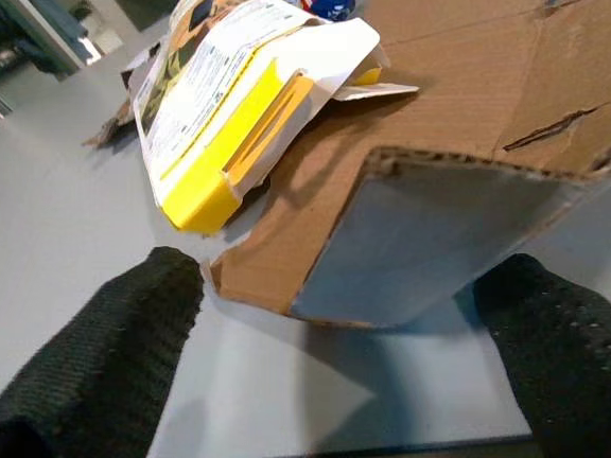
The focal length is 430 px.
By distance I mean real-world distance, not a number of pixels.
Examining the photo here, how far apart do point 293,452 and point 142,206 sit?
16.3 centimetres

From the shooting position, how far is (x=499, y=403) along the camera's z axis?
0.280 ft

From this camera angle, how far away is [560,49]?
0.446ft

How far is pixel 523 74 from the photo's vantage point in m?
0.140

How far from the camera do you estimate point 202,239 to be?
177mm

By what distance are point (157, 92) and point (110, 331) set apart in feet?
0.639

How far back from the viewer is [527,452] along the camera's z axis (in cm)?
7.8

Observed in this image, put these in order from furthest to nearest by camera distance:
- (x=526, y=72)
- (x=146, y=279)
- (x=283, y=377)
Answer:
(x=526, y=72) → (x=283, y=377) → (x=146, y=279)

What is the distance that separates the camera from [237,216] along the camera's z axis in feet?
0.574

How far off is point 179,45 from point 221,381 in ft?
0.594

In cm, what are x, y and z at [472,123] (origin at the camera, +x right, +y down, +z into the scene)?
(5.3, -3.4, 13.5)

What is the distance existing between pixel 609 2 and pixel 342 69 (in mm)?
88

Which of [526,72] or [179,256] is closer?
[179,256]

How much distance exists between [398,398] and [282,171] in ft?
0.315

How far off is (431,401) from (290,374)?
0.123 feet

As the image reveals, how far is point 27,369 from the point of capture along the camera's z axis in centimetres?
6.1

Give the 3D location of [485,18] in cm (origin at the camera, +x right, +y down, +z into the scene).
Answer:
(7.4, -8.7, 17.5)

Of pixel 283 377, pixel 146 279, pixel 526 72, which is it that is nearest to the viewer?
pixel 146 279

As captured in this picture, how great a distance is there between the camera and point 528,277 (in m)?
0.080

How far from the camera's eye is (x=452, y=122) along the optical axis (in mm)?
141

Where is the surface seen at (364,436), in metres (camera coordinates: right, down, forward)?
(0.013, 0.046, 0.094)

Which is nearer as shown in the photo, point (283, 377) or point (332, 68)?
point (283, 377)

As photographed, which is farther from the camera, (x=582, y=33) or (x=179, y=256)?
(x=582, y=33)
